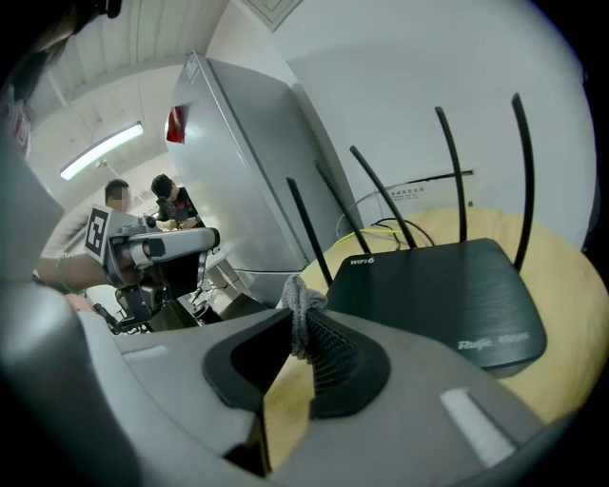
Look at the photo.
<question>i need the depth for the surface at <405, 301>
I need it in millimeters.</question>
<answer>about 129 mm</answer>
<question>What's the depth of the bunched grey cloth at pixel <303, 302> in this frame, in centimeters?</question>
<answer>about 10.5 cm</answer>
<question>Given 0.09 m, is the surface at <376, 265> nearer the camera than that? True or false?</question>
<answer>false</answer>
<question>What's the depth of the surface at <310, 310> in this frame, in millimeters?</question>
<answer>about 101 mm</answer>
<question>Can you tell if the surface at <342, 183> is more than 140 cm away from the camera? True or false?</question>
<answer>false</answer>
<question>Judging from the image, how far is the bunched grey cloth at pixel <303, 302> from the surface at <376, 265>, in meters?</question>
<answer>about 0.145 m</answer>
